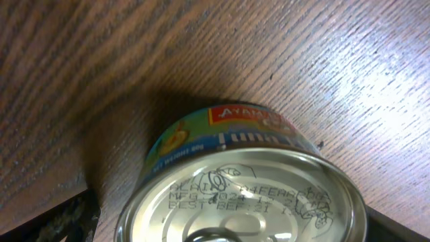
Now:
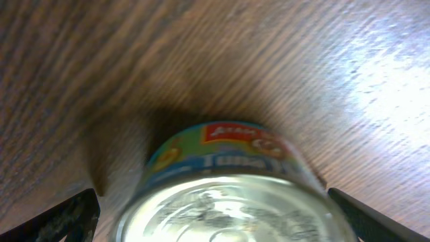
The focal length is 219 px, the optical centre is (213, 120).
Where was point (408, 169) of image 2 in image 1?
[416, 150]
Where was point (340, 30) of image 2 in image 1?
[366, 10]
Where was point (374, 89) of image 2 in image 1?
[392, 70]
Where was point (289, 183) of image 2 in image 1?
moved
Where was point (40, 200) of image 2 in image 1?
[42, 193]
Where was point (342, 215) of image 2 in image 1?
on the gripper
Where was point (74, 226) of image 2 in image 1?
on the gripper
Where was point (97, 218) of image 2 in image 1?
on the gripper
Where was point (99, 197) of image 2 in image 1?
on the gripper
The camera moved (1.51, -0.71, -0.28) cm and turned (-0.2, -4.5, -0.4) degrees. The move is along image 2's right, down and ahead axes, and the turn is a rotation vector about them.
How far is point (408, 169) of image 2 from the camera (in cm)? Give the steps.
Same point in image 1: (416, 150)
Lens distortion: small
With the camera's turn undone = (416, 150) rotated by (0.2, 4.5, 0.4) degrees = (450, 153)
Disparity in x = 450 - 408 = 42 px
Pixels from centre = 450 - 213 = 237 px
Depth = (focal length * move right - pixels from centre * move ahead) / disparity = (219 * 1.51 - 237 * (-0.28)) / 42 = (330.69 - (-66.36)) / 42 = 397.05 / 42 = 9.5 cm
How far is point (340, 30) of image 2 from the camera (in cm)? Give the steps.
Same point in image 1: (366, 10)
Lens distortion: small
With the camera's turn undone = (366, 10) rotated by (0.2, 4.5, 0.4) degrees = (394, 3)
Disparity in x = 394 - 340 = 54 px
Pixels from centre = 394 - 213 = 181 px
Depth = (focal length * move right - pixels from centre * move ahead) / disparity = (219 * 1.51 - 181 * (-0.28)) / 54 = (330.69 - (-50.68)) / 54 = 381.37 / 54 = 7.1 cm
